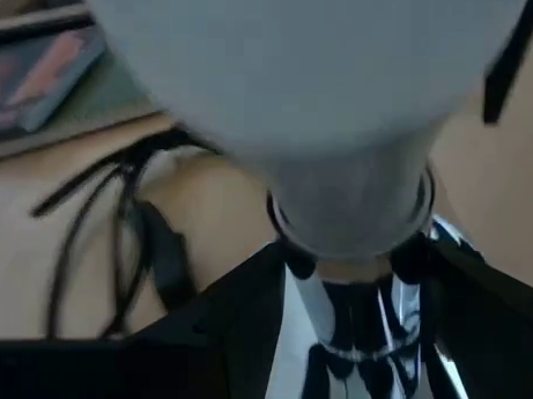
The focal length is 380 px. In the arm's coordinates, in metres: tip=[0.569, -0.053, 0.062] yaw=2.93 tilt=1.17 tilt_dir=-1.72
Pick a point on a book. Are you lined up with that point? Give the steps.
Book: pixel (10, 86)
Where the gripper would land if it went straight down: (368, 349)
Gap right in the image ≈ -0.261 m
Gap up in the image ≈ 0.204 m
Image right, in the arm's axes = (cos(yaw), sin(yaw)) = (cos(2.93), sin(2.93)) = (-0.978, 0.210)
Image up, in the arm's axes = (-sin(yaw), cos(yaw)) = (-0.210, -0.978)
Move = gap right · image right + gap up · image up = -0.261 · (-0.978, 0.210) + 0.204 · (-0.210, -0.978) = (0.212, -0.254) m
New position = tip + move = (0.569, -0.053) + (0.212, -0.254) = (0.781, -0.307) m
Distance to move = √(0.212² + (-0.254)²) = 0.331 m
Lined up (within 0.02 m)? 0.331 ≥ 0.02, so no
